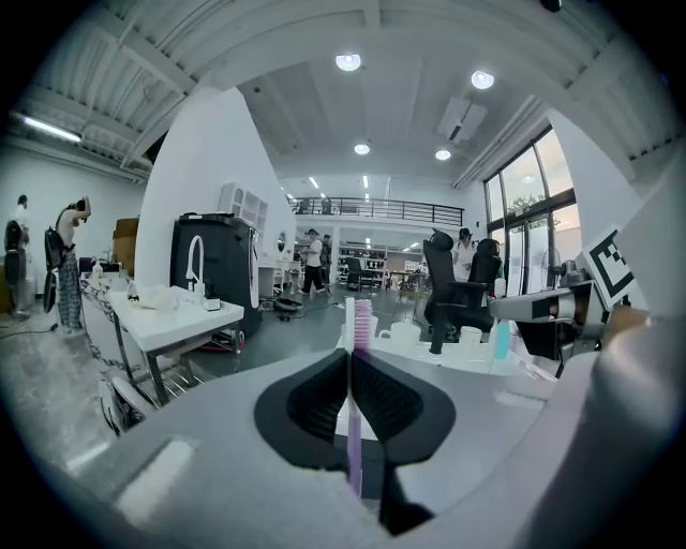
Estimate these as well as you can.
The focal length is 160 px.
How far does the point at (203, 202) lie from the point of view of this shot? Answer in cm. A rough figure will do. 169 cm.
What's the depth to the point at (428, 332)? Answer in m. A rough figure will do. 1.83 m.
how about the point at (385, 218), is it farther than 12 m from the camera No.
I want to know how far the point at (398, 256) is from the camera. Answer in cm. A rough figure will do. 671 cm.
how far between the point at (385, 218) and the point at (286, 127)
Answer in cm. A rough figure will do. 506 cm.
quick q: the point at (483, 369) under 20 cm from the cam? No.
